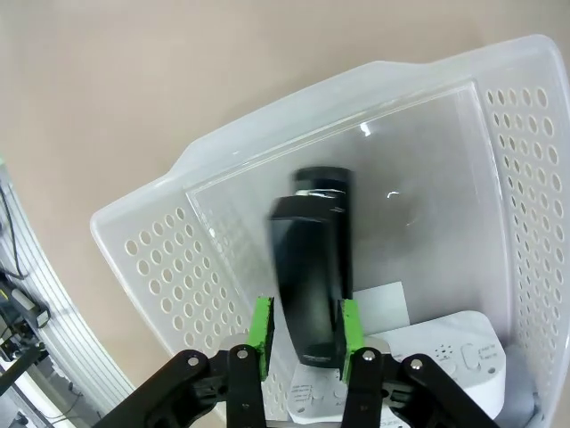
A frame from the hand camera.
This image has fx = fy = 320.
Check whether the surface at (109, 379) lies at a greater depth than the surface at (338, 12).

yep

distance camera the surface at (371, 126)
Answer in centimeters. Roughly is fine. Write numbers in words.

seventeen centimetres

Who's farther from the camera here, the surface at (244, 29) or the surface at (27, 245)?

the surface at (27, 245)

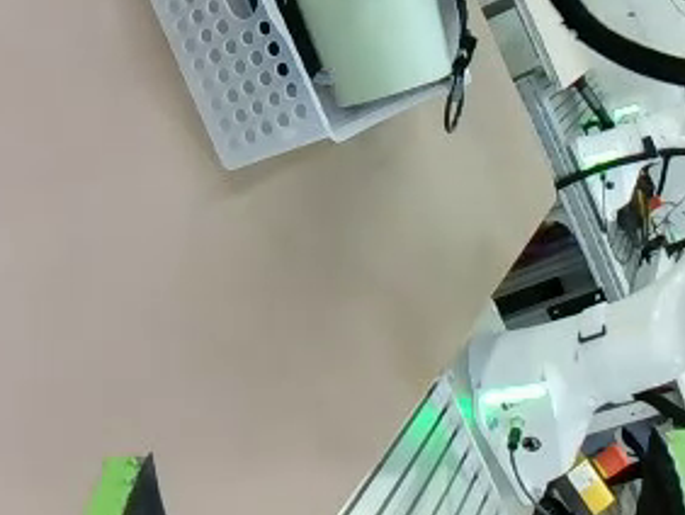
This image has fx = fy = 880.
Check whether the surface at (15, 171) lies at a greater depth than the surface at (484, 392).

nope

distance camera the surface at (521, 197)
Answer in centimeters. Roughly is fine. Write numbers in words.

ninety-eight centimetres

Who's farther from the camera here, the surface at (336, 183) or the surface at (581, 397)?

the surface at (581, 397)

